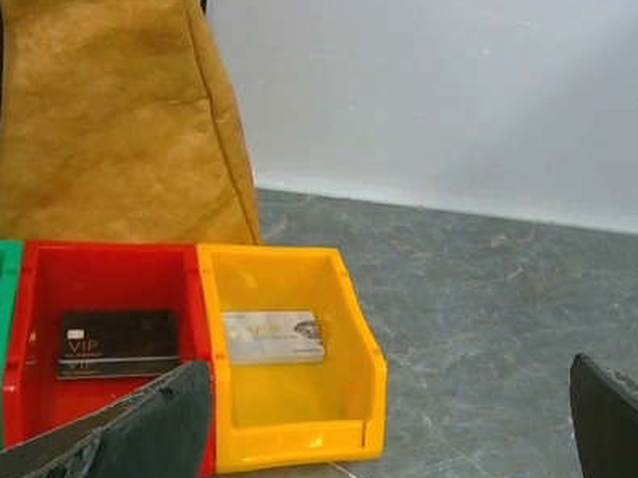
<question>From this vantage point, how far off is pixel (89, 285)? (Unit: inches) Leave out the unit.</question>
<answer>20.2</answer>
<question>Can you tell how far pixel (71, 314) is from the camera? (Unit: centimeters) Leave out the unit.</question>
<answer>51.9</answer>
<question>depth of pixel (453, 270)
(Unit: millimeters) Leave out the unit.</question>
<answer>700</answer>
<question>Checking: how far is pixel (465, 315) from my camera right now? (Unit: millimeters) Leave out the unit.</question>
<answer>640</answer>
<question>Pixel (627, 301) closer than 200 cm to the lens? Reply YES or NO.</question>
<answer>YES</answer>
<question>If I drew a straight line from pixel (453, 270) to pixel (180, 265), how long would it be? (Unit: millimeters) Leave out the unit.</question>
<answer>316</answer>
